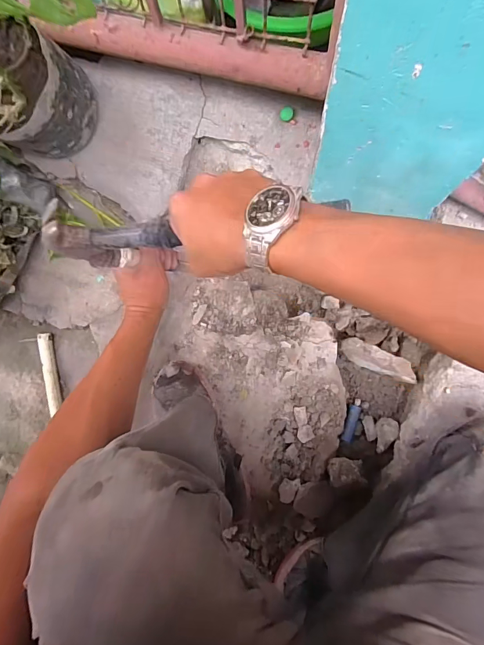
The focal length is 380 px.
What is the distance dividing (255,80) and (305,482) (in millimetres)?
623

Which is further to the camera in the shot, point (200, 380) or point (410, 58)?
point (200, 380)

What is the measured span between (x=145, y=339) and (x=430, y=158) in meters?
0.38

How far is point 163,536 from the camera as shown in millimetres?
219

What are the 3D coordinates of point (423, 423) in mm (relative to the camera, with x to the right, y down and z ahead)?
(298, 165, 621)

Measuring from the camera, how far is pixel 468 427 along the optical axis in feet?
1.80

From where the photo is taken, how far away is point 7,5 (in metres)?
0.29

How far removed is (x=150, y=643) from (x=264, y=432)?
47.4cm

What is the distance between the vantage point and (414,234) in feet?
0.70

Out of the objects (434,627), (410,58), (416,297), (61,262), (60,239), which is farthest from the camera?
(61,262)

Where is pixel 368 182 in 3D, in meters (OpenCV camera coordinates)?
(0.158, -0.176, 0.475)

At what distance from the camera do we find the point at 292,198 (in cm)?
25.7

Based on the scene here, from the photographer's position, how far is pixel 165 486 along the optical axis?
239 millimetres

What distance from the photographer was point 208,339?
681mm

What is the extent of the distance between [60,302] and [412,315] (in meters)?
0.59

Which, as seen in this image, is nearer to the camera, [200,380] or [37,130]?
[37,130]

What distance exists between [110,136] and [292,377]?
1.638 ft

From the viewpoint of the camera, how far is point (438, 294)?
197 millimetres

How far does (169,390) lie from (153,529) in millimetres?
419

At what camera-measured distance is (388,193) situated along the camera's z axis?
1.593ft

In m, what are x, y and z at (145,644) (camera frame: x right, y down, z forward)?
(-0.053, 0.176, 0.207)

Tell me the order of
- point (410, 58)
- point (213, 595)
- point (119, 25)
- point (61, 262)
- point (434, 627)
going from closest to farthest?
point (213, 595) → point (410, 58) → point (434, 627) → point (119, 25) → point (61, 262)
